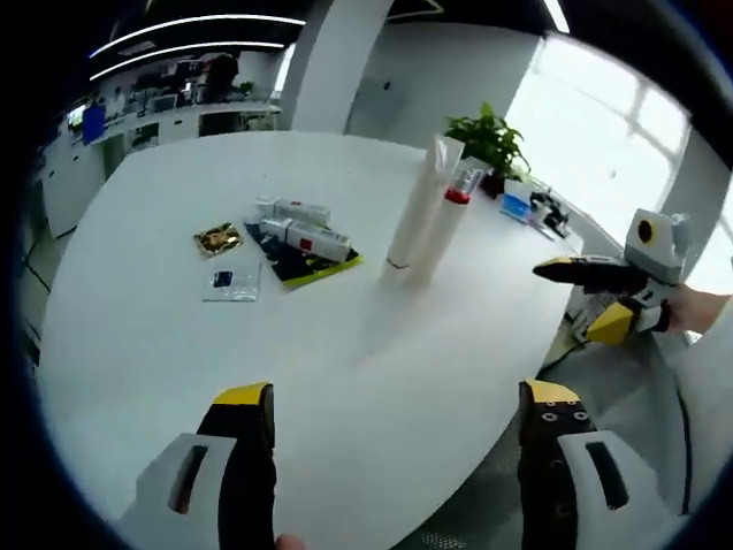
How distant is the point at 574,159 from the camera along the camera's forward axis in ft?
4.497

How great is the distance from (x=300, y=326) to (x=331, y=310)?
1.58 inches

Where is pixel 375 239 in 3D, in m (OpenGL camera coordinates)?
(0.014, 0.055, -0.381)

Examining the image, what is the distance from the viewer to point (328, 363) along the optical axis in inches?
8.14

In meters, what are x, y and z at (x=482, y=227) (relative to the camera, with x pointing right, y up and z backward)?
(0.300, 0.127, -0.575)

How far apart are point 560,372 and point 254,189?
59.1 cm

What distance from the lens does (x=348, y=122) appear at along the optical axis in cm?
310.2

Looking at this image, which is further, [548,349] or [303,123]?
[303,123]

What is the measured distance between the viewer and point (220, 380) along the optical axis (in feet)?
0.534

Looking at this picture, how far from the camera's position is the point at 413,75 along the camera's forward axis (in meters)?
2.189

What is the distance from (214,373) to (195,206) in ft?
1.022

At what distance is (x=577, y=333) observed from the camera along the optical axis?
138.9 cm

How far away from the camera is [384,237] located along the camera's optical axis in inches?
15.49

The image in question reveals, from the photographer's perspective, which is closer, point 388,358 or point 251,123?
point 388,358

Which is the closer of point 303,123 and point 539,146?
point 539,146

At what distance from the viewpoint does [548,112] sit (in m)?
1.389

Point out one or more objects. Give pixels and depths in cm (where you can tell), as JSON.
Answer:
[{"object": "potted plant", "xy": [490, 135], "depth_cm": 78.8}, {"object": "round white table", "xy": [343, 354], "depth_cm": 21.6}, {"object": "tall white tube", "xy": [414, 204], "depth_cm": 23.5}, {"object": "clear sachet", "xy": [233, 282]}, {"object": "gold sachet", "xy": [218, 239], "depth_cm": 28.8}, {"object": "red band", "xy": [458, 197]}]

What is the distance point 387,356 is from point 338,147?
813 millimetres
